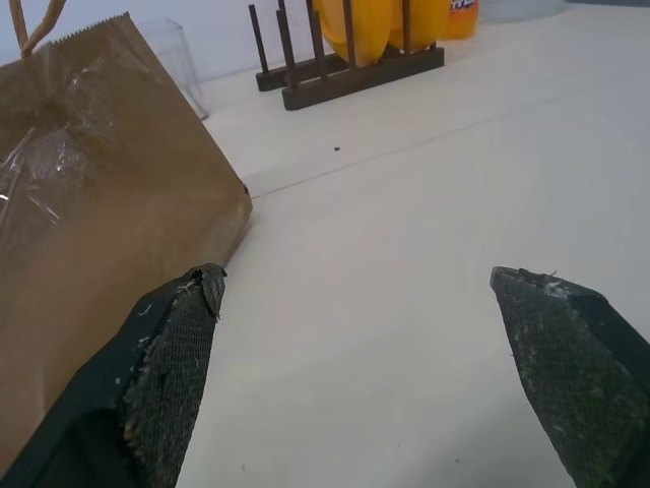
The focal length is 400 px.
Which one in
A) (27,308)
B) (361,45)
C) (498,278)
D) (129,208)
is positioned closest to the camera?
(498,278)

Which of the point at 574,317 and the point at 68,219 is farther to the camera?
the point at 68,219

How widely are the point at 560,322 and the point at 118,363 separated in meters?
0.08

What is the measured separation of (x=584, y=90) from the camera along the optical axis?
35.8 centimetres

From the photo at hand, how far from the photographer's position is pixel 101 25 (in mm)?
183

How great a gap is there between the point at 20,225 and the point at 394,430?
15.5 centimetres

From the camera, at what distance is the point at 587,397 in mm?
67

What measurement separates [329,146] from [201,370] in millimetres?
286

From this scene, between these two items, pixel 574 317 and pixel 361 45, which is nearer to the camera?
pixel 574 317

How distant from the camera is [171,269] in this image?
0.634ft

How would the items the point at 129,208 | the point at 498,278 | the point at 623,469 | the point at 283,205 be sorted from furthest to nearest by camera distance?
the point at 283,205, the point at 129,208, the point at 498,278, the point at 623,469

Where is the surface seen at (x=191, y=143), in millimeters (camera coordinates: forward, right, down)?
(226, -76, -59)

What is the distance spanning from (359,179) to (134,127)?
15.3cm

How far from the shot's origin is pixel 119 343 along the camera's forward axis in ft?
0.22

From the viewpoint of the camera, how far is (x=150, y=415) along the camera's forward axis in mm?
63

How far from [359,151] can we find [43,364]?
0.845ft

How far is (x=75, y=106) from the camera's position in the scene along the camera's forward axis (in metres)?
0.17

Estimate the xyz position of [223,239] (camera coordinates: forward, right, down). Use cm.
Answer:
(23.4, -5.9, -0.5)

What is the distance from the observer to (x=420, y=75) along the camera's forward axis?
1.518ft

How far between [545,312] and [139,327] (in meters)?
0.08

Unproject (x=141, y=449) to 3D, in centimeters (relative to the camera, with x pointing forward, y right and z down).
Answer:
(6.1, -2.8, 3.1)

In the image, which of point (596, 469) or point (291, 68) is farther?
point (291, 68)

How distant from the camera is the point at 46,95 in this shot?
0.16 m
